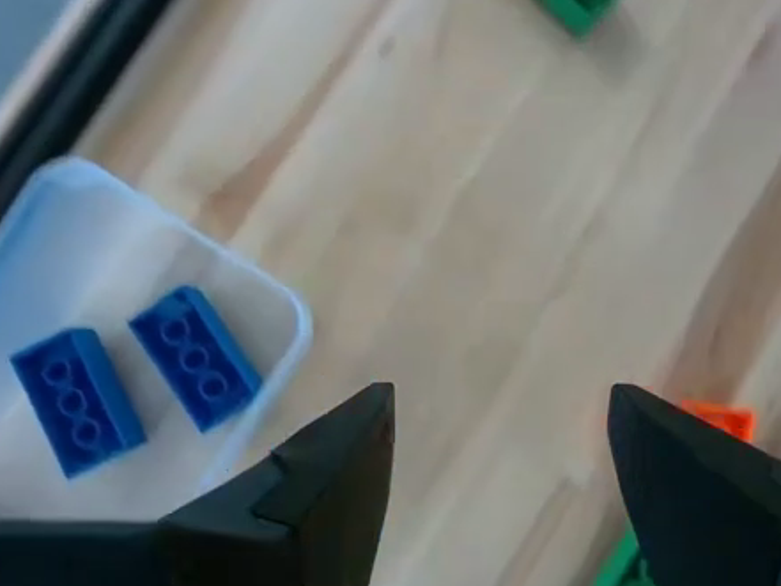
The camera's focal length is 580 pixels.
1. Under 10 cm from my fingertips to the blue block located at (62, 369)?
No.
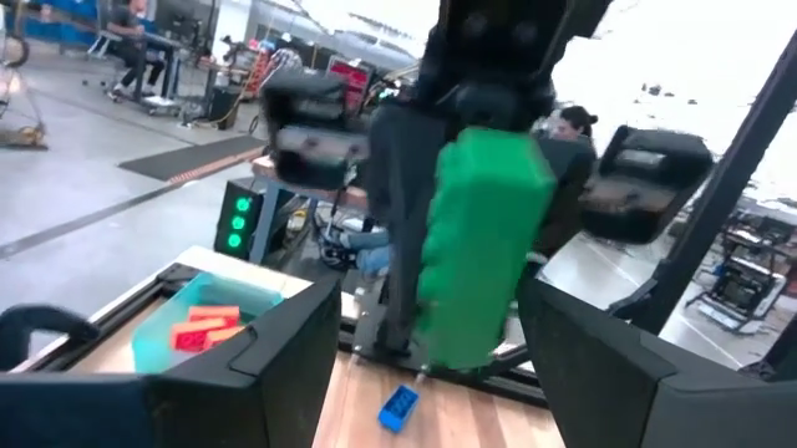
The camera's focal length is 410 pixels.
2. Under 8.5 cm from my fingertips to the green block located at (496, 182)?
Yes.
